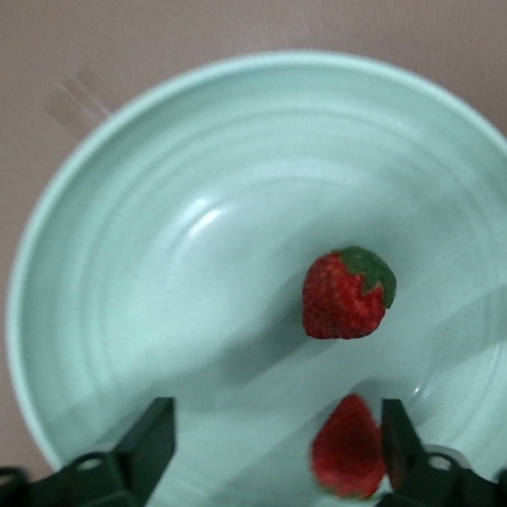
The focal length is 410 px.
the strawberry at (349, 285) above/below tool axis (wrist cam) = up 2.1 in
tool tip to the mint-green plate at (172, 240) = 3.1 in
required lateral move for the strawberry at (349, 285) = right
